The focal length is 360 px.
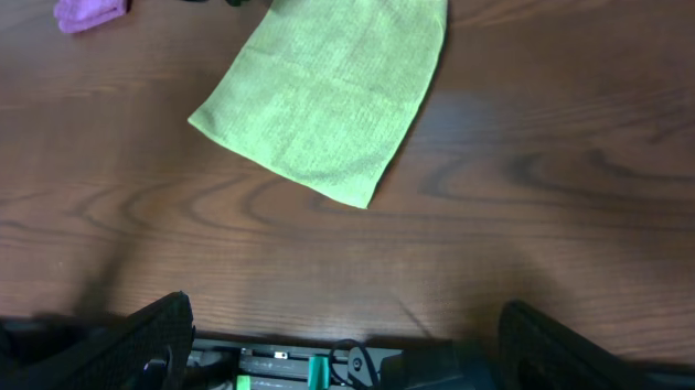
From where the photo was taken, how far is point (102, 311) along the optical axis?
0.486m

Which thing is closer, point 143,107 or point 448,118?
point 448,118

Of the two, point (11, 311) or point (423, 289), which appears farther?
point (11, 311)

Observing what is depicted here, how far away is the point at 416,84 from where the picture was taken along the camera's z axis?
17.57 inches

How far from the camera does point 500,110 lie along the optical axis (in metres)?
0.409

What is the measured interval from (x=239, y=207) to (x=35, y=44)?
2.153 feet

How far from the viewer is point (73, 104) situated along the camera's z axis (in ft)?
2.082

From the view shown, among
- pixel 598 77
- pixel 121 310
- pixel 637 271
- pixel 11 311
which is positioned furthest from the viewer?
pixel 11 311

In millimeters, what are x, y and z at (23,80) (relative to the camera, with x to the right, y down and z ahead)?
(-647, -228, 701)

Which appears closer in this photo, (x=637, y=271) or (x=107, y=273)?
(x=637, y=271)

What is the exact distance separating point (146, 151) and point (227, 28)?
238 mm

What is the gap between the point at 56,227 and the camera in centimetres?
55.6

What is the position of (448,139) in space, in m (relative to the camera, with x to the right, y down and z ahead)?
(0.117, -0.065, 0.417)

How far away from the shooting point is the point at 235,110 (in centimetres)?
51.4

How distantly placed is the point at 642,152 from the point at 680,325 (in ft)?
0.532

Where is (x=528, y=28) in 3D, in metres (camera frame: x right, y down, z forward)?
(0.218, -0.201, 0.429)

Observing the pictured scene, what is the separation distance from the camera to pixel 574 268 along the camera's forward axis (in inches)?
13.57

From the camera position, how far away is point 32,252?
55.5 centimetres

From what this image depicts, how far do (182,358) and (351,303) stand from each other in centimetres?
31.8

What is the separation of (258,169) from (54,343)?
34.0cm

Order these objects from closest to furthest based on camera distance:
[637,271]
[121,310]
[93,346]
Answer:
[93,346] → [637,271] → [121,310]

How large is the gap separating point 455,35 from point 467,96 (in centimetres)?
9.0

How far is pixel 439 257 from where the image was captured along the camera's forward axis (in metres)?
0.382
